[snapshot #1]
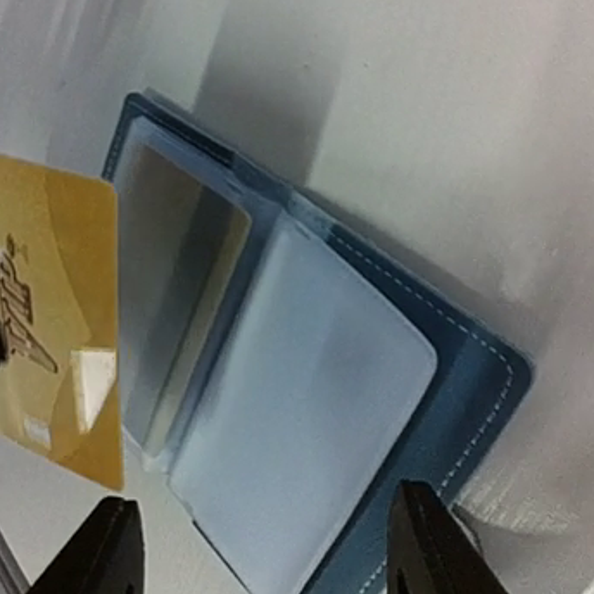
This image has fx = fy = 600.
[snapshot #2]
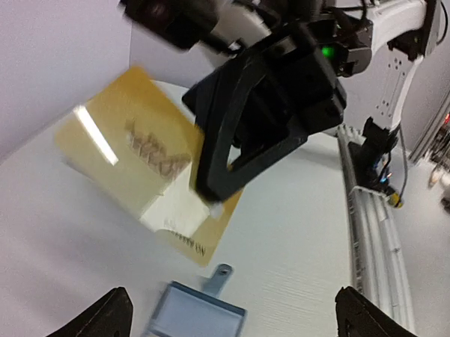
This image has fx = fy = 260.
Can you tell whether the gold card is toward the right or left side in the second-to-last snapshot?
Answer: Left.
